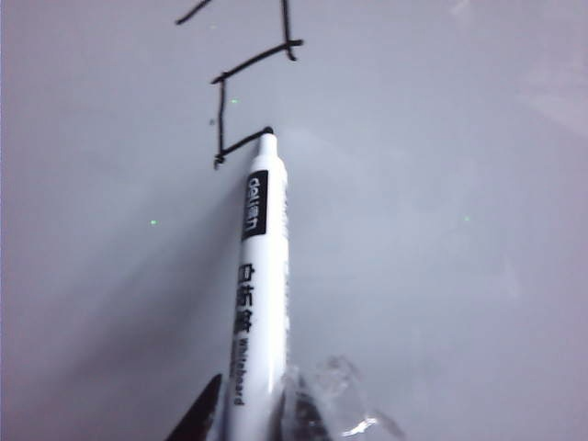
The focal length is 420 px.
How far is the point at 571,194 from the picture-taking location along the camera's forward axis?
0.152 metres

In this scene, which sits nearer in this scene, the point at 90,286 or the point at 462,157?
the point at 462,157

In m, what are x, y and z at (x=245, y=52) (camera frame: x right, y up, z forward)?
(-0.020, 0.062, 0.157)

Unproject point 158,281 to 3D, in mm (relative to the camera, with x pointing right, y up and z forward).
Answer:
(-70, -31, 209)

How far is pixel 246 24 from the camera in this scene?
0.502 ft

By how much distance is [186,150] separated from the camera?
0.177 meters

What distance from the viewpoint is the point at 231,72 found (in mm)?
162

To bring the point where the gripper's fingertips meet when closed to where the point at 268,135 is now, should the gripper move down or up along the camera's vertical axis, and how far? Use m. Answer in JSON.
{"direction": "up", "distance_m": 0.069}

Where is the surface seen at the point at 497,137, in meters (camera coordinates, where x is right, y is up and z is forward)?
(0.071, 0.029, 0.150)

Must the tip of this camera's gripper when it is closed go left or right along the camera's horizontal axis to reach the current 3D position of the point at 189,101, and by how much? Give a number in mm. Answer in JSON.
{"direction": "left", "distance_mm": 35}

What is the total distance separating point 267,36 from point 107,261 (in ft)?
0.433

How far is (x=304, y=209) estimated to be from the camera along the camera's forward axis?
177 millimetres

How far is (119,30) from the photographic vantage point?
0.162 meters

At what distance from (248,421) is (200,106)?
0.396 ft

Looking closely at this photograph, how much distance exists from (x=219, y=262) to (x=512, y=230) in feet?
0.417

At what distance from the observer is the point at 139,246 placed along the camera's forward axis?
203mm

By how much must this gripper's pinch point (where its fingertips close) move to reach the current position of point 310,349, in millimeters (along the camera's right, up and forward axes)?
(15, -26, 106)

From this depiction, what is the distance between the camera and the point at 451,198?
0.163 metres

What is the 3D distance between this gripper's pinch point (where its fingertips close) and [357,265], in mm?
95

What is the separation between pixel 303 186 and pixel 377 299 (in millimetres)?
61

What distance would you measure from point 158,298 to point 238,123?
10.2 centimetres

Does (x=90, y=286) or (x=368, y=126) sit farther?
(x=90, y=286)

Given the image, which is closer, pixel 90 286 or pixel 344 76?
pixel 344 76

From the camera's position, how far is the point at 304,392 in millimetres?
91

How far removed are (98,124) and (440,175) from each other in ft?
0.469
